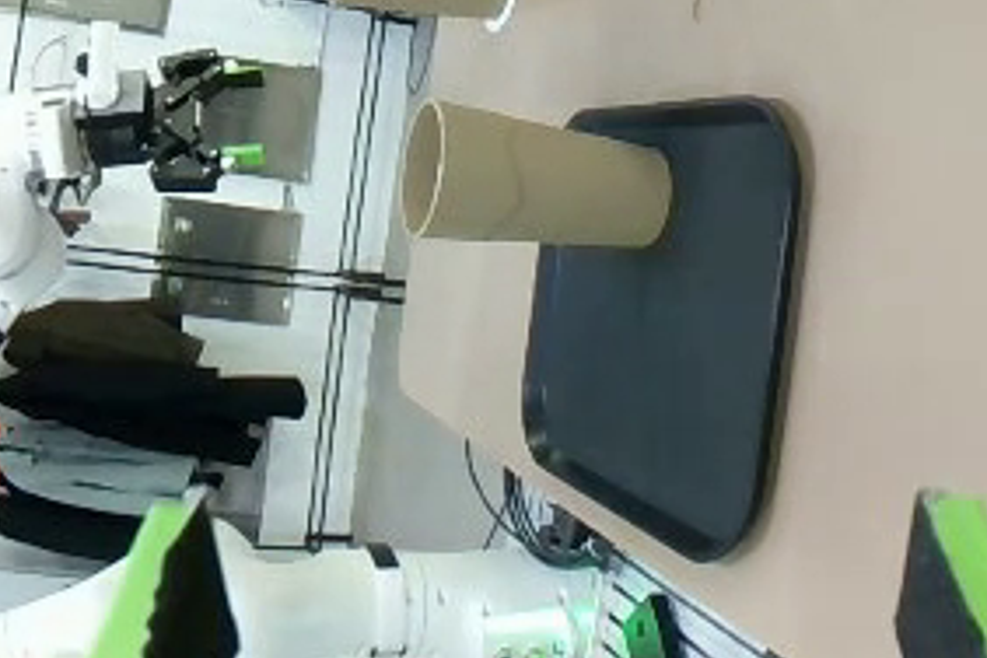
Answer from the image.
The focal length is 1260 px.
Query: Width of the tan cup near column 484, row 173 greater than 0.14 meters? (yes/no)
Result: No.
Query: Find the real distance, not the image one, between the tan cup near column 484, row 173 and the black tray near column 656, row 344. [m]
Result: 0.161 meters.
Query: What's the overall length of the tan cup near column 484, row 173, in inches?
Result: 6.7 inches.
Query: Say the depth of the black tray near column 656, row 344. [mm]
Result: 789 millimeters.
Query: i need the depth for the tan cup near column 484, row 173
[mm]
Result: 741 millimeters.
